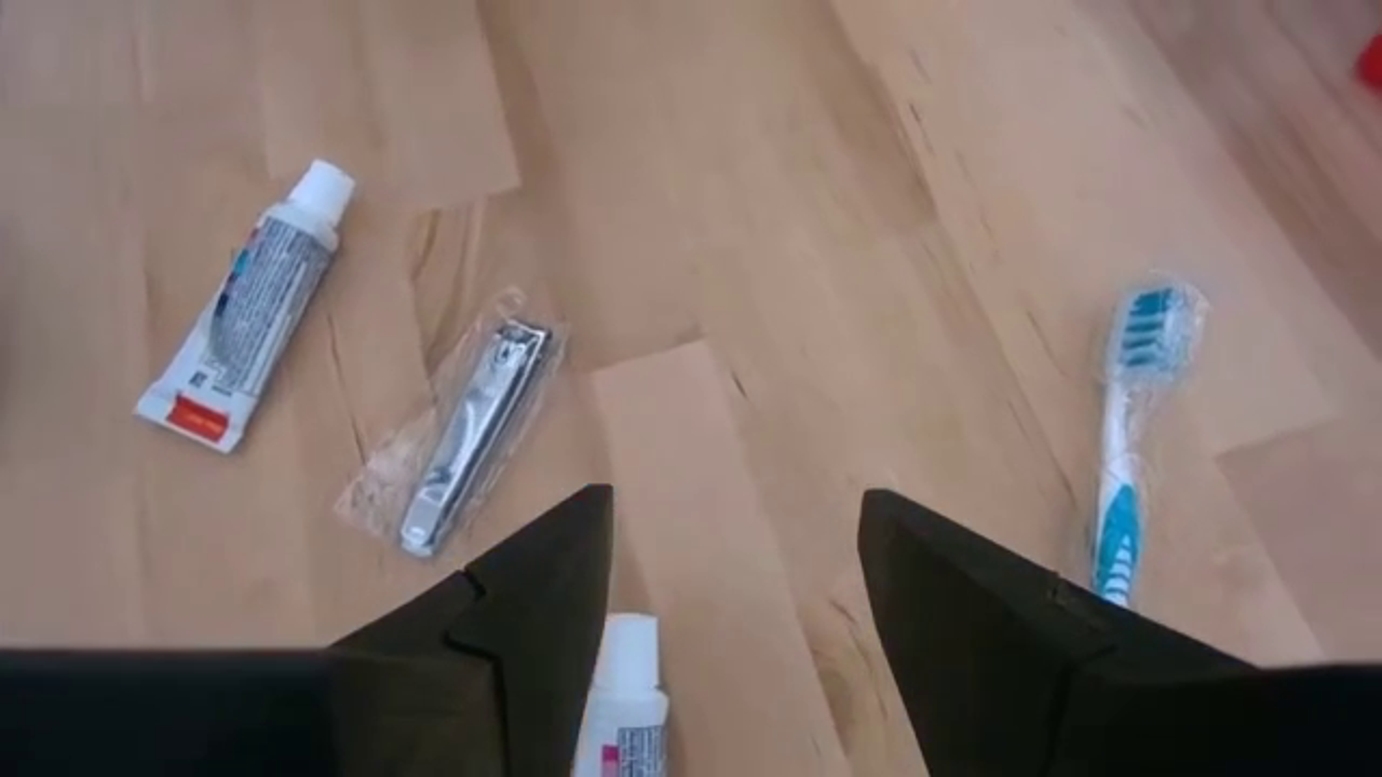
Prompt: What is the true length of the white toothpaste tube, not its size in pixels? Give it in metres. Reply in plain English.
Response: Along its longest axis, the white toothpaste tube measures 0.100 metres.

Prompt: Estimate how far the blue-white toothbrush at (1126, 441) lies from the white toothpaste tube at (240, 296) in the physical scene. Give it in metres. Reply in plain English.
Response: Going straight from the white toothpaste tube to the blue-white toothbrush covers 0.284 metres.

